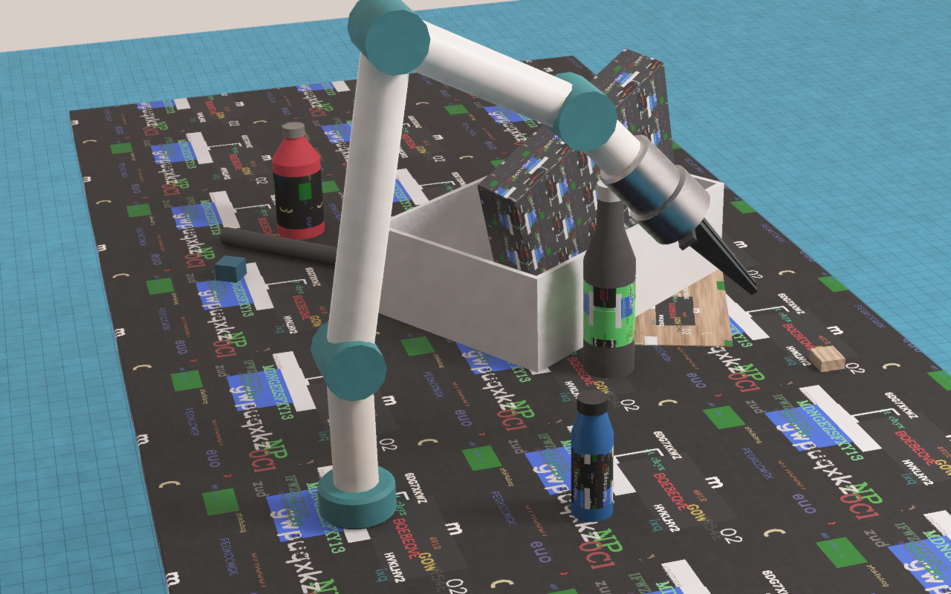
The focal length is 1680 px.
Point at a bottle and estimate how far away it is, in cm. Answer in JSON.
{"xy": [591, 459], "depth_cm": 164.1}
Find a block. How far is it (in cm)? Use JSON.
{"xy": [827, 358], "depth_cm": 194.4}
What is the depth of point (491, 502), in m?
1.710
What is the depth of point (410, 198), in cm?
247.0
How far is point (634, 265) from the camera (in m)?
1.903
